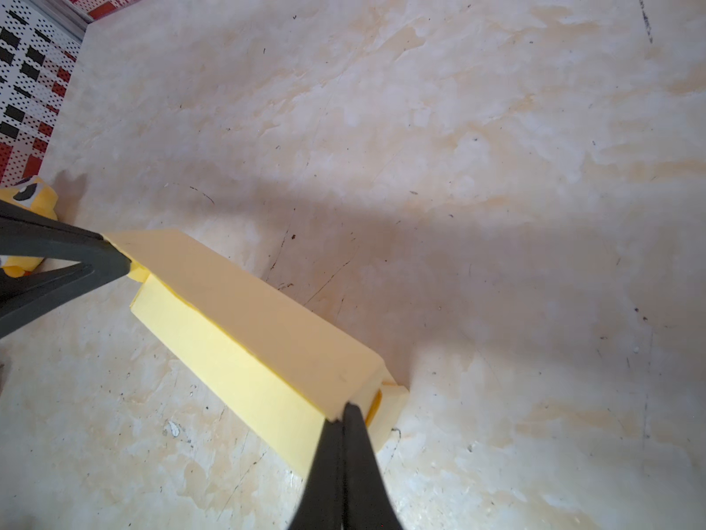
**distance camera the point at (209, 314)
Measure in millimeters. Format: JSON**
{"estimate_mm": 122}

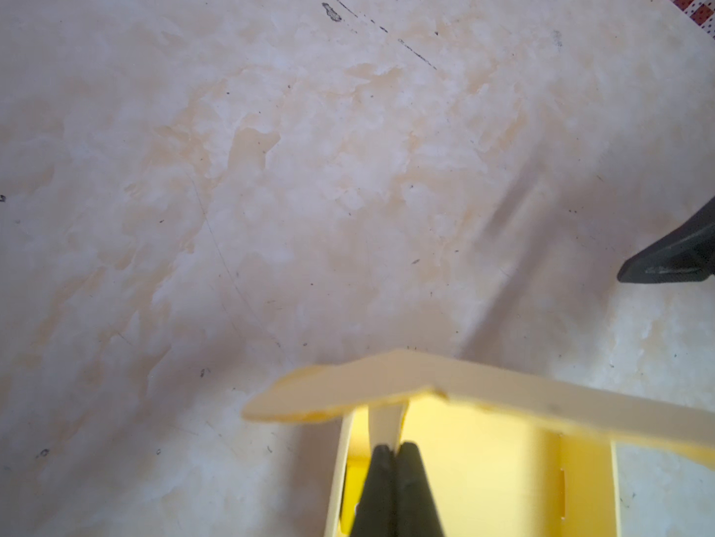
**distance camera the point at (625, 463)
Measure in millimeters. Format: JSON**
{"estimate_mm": 211}

